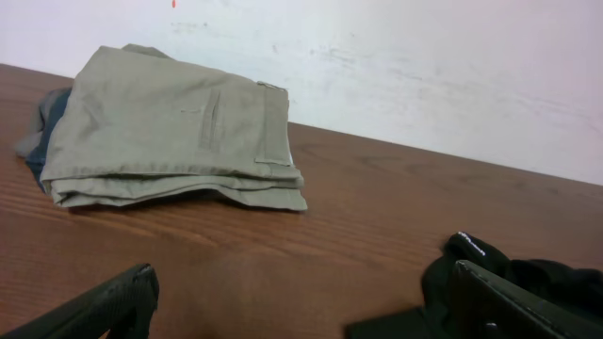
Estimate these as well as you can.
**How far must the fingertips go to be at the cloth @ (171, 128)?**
31.2 centimeters

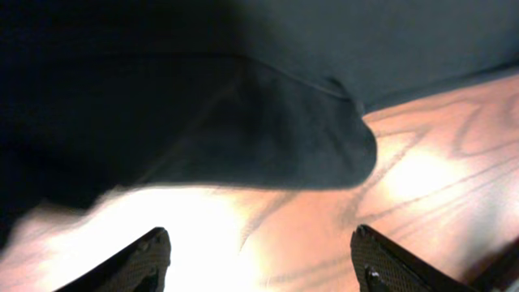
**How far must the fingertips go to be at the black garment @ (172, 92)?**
7.8 centimeters

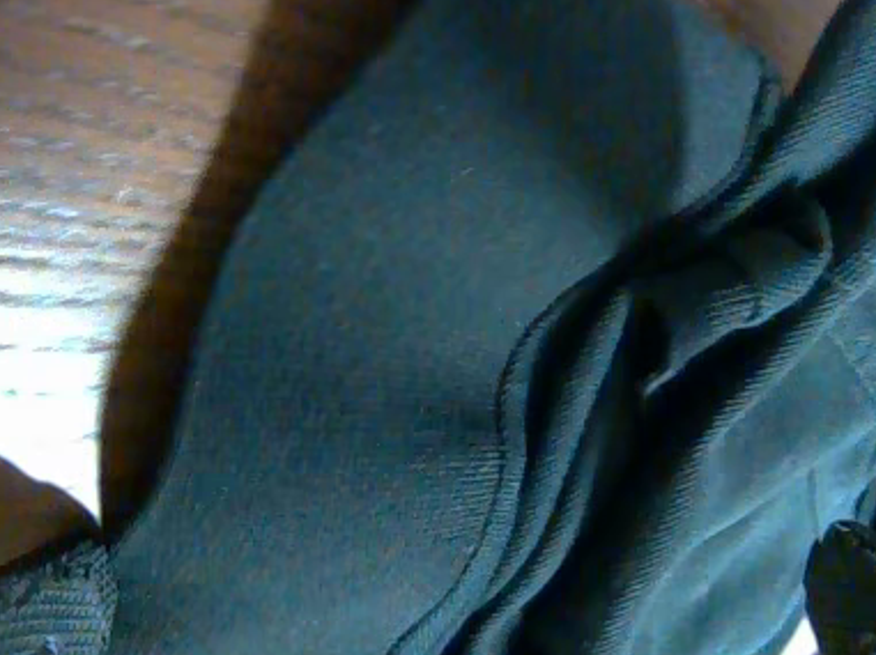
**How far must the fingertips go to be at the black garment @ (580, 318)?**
4.5 centimeters

